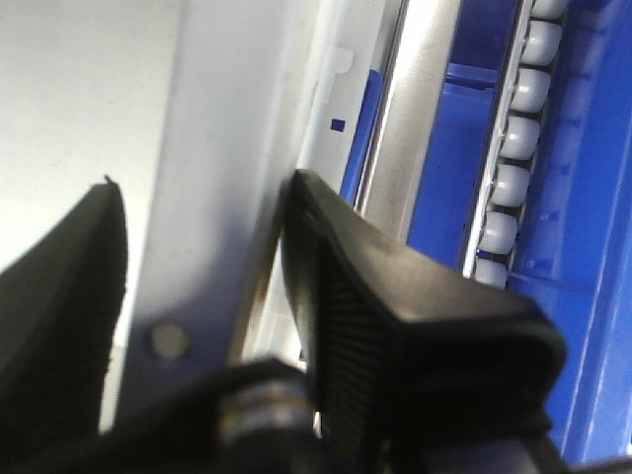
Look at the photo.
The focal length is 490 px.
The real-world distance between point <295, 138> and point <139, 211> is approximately 200 millimeters.
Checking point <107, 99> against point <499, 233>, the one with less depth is point <107, 99>.
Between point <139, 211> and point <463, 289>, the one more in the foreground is point <463, 289>.
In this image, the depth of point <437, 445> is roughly 60 millimeters.
